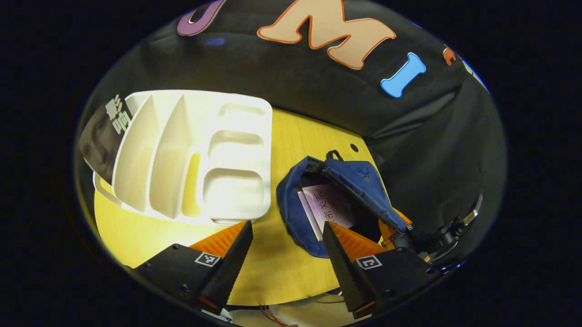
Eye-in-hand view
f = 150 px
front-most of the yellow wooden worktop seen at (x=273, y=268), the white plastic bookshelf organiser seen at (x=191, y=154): yellow wooden worktop
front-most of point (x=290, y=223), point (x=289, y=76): point (x=290, y=223)
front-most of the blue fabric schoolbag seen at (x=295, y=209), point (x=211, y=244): point (x=211, y=244)
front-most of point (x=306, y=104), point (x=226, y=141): point (x=226, y=141)
